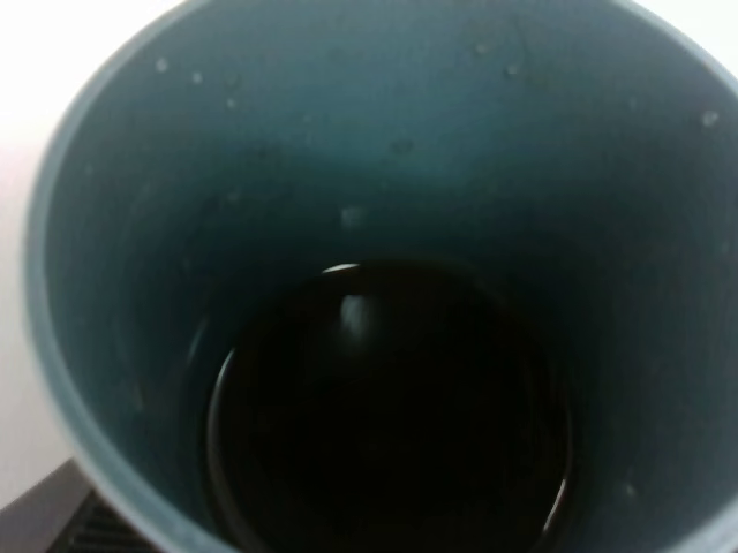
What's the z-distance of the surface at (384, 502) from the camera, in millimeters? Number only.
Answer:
157
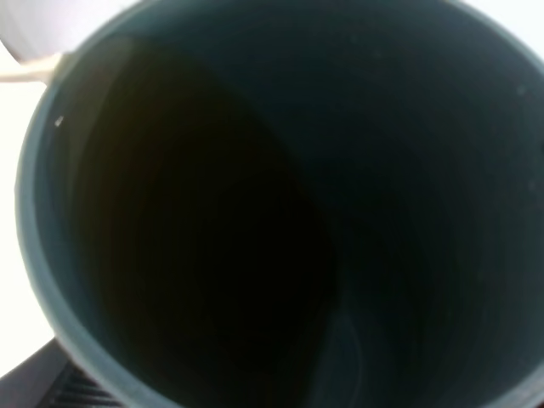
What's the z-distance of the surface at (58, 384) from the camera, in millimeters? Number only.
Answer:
81
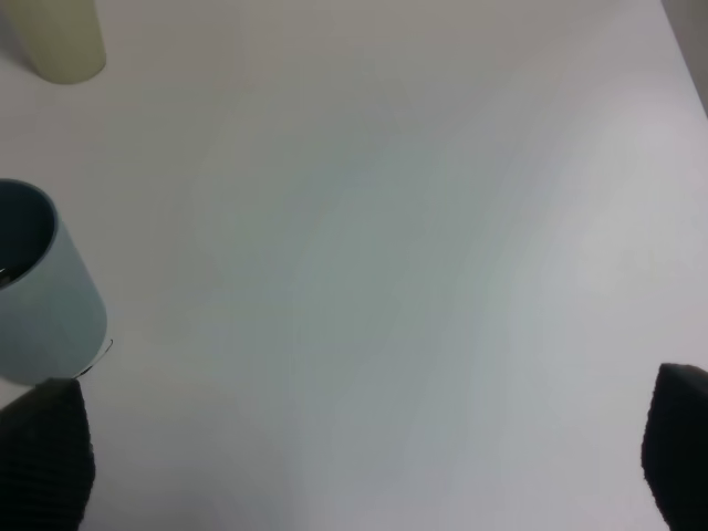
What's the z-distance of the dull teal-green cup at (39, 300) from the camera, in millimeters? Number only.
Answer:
252
